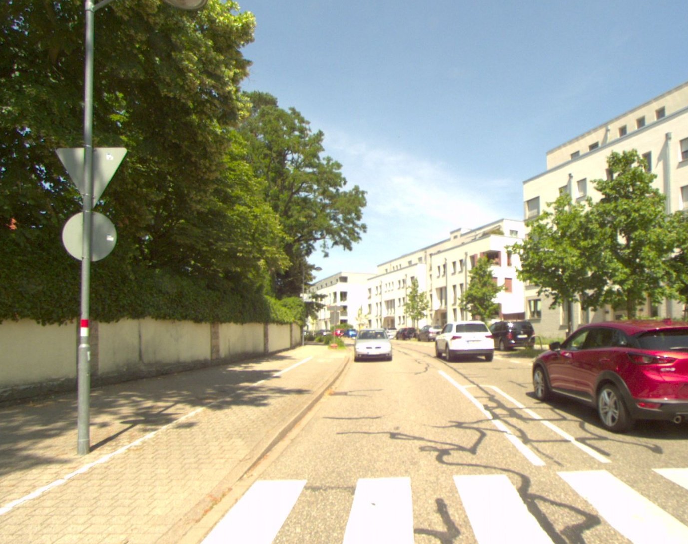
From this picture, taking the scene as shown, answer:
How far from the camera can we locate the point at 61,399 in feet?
30.6

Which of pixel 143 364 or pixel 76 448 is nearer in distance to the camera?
pixel 76 448

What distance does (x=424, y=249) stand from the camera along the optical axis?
68.4 meters

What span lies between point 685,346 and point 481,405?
4.39m

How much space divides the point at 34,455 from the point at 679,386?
305 inches

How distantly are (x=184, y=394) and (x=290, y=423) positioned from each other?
3.96 m

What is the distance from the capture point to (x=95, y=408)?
28.9ft

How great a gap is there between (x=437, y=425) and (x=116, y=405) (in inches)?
245

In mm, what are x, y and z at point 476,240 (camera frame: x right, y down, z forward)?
(15392, -3461, 51043)

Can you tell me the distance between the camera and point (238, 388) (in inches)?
439

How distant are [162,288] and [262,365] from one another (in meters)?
5.78

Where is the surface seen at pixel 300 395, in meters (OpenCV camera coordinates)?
(-0.90, 2.80, 10.08)

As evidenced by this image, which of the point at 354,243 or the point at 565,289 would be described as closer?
the point at 565,289

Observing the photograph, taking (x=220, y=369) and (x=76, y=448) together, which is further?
(x=220, y=369)

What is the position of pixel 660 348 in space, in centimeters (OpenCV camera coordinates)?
(367, 87, 479)

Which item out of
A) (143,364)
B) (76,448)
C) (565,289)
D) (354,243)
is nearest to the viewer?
(76,448)

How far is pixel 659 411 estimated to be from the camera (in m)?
4.54

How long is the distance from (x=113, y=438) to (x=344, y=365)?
11403 millimetres

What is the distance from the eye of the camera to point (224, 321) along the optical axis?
51.2 feet

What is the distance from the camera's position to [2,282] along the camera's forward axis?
8236 mm

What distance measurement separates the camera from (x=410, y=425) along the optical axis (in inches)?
283

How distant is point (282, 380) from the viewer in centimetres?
1280

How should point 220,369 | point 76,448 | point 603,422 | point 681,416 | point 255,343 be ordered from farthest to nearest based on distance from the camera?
point 255,343
point 220,369
point 76,448
point 603,422
point 681,416
